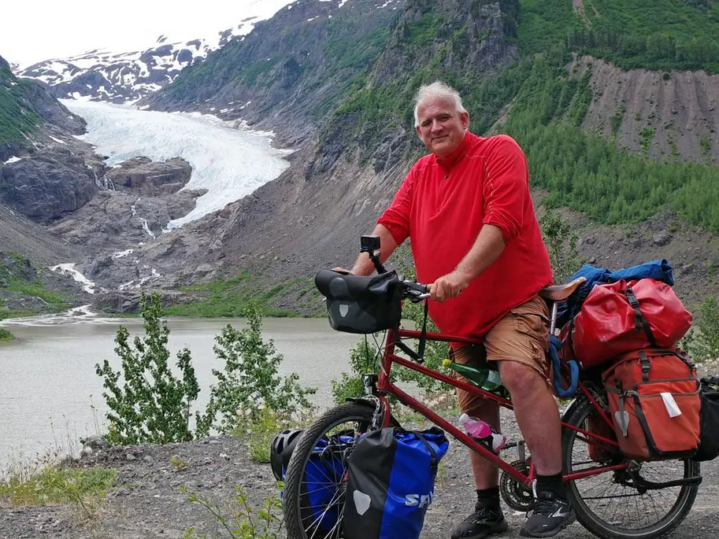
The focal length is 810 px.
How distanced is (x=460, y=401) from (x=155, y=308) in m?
8.37

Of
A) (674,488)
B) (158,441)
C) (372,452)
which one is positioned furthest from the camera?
(158,441)

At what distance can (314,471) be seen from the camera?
371 cm

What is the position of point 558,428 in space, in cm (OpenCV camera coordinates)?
(94, 76, 391)

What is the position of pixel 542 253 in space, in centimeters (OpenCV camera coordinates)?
(90, -8, 407)

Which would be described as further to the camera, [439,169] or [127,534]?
[127,534]

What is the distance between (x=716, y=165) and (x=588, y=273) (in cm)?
8672

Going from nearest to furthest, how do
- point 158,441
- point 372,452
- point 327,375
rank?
point 372,452, point 158,441, point 327,375

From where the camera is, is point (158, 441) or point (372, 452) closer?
point (372, 452)

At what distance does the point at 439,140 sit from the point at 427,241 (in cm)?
49

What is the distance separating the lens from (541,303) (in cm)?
399

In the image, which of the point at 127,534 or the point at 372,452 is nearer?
the point at 372,452

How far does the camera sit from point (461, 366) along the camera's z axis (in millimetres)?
3995

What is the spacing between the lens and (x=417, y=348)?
3.85m

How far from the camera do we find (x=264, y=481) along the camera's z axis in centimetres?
621

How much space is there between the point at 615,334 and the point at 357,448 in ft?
4.44

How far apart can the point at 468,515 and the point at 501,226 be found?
185cm

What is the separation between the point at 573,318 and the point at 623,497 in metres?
0.97

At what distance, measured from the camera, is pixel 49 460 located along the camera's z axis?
8490mm

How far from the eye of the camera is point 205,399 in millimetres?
19652

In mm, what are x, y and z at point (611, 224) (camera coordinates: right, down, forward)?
(22667, -4026, 75505)

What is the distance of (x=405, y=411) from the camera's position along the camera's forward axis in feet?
22.6

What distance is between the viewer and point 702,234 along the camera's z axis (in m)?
68.1
